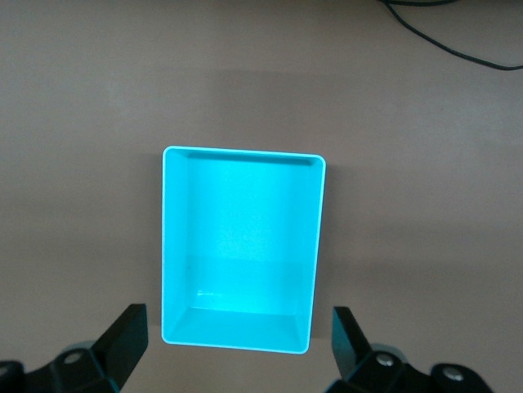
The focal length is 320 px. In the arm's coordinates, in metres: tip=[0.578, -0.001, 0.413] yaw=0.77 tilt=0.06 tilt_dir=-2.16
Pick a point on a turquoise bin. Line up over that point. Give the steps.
Turquoise bin: pixel (242, 216)
Going straight down, the gripper lands at: (267, 201)
Offset right in the picture ~ -0.046 m
Offset up in the picture ~ -0.026 m
Picture right, in the arm's axes = (cos(yaw), sin(yaw)) = (cos(0.77), sin(0.77)) = (0.718, 0.696)
Picture up, in the arm's axes = (-sin(yaw), cos(yaw)) = (-0.696, 0.718)
Move = offset right * picture right + offset up * picture up = -0.046 * (0.718, 0.696) + (-0.026) * (-0.696, 0.718) = (-0.015, -0.051) m
Goal = tip + move = (0.578, -0.001) + (-0.015, -0.051) = (0.563, -0.052) m
Length of the move = sqrt((-0.015)**2 + (-0.051)**2) = 0.053 m
Lined up to begin with (within 0.02 m)? 0.053 >= 0.02, so no
